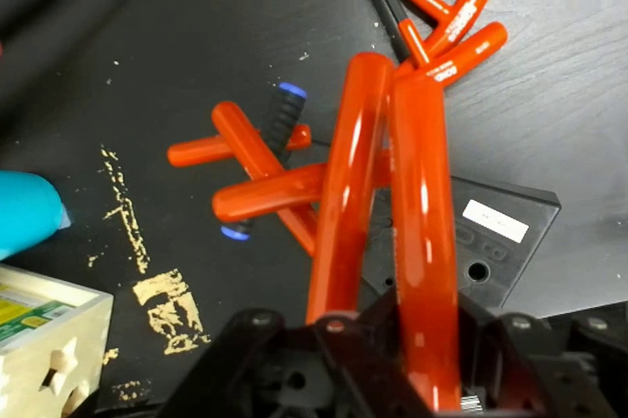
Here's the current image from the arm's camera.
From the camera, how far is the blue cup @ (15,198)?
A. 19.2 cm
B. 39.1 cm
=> B. 39.1 cm
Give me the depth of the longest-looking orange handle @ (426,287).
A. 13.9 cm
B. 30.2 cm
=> A. 13.9 cm
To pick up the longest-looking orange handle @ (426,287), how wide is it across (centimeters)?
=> 1.7 cm
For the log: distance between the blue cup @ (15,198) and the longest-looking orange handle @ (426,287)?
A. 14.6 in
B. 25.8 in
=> A. 14.6 in
